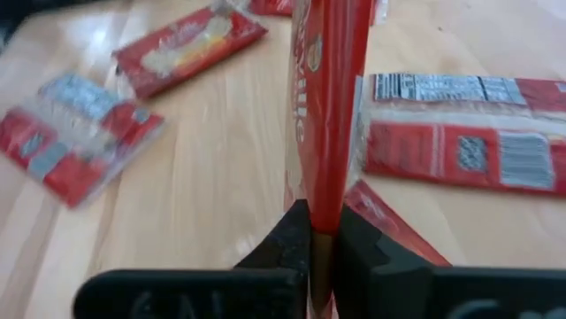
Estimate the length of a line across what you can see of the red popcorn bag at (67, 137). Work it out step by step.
Physical size ≈ 9.5 cm
Endpoints: (31, 174), (110, 94)
Apparent size = √((110 − 31)² + (174 − 94)²) = 112 px
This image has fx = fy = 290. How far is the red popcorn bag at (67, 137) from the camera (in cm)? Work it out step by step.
Distance = focal length × physical size / apparent size = 290 × 9.5 / 112 = 24.6 cm
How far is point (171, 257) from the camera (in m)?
0.188
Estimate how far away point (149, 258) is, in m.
0.190
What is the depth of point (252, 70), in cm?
28.8
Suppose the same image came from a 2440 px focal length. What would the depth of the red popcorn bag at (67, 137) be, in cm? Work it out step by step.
Distance = focal length × physical size / apparent size = 2440 × 9.5 / 112 = 207.0 cm
